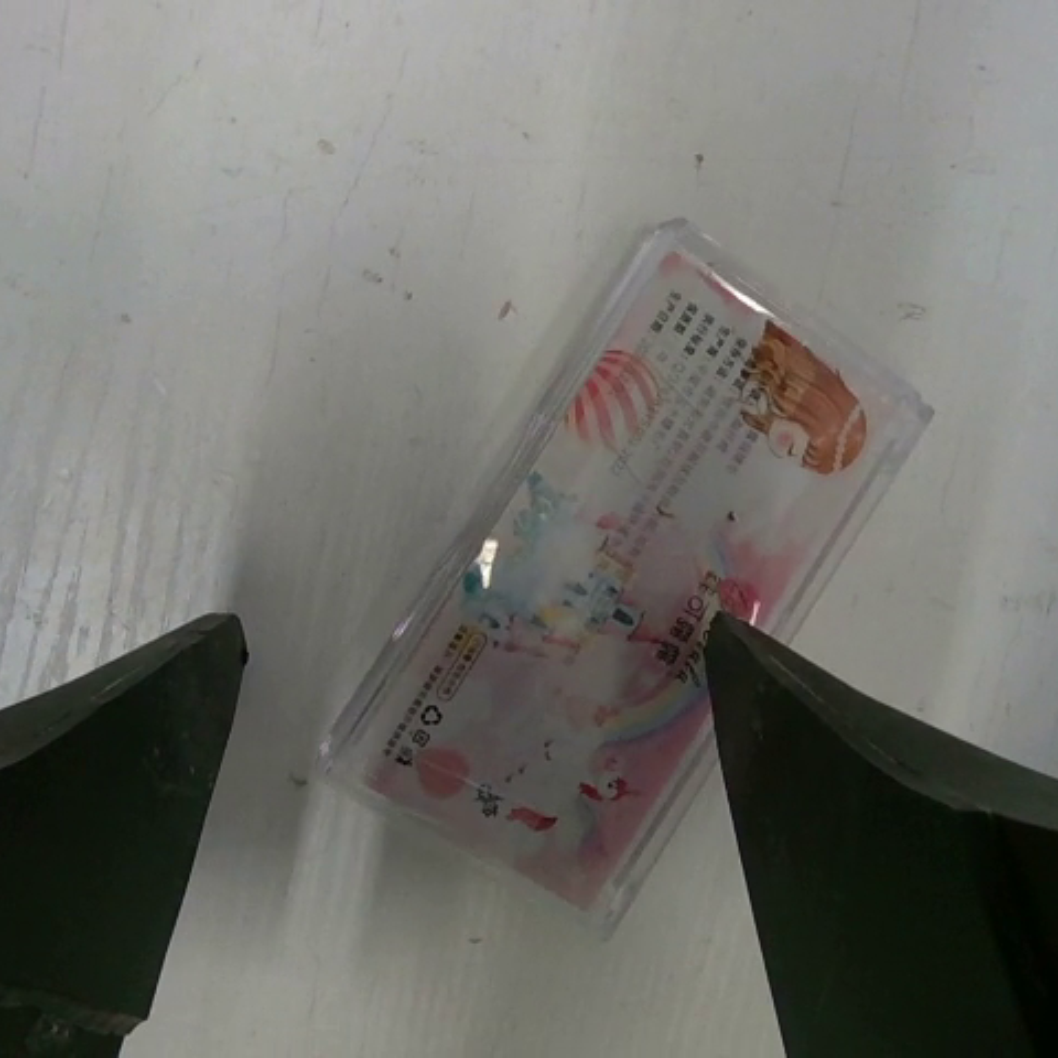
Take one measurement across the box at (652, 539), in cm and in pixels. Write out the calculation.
Real size ≈ 12.0 cm
Edges: (461, 846), (793, 313)
Size in pixels = √((793 - 461)² + (846 - 313)²) = 628 px
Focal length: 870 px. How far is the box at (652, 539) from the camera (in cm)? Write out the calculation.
Distance = focal length · real size / size in pixels = 870 · 12.0 / 628 = 16.6 cm
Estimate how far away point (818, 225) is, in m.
0.17
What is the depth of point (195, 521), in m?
0.15
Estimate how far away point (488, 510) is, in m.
0.16
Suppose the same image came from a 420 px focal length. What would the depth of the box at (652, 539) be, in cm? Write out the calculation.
Distance = focal length · real size / size in pixels = 420 · 12.0 / 628 = 8.0 cm
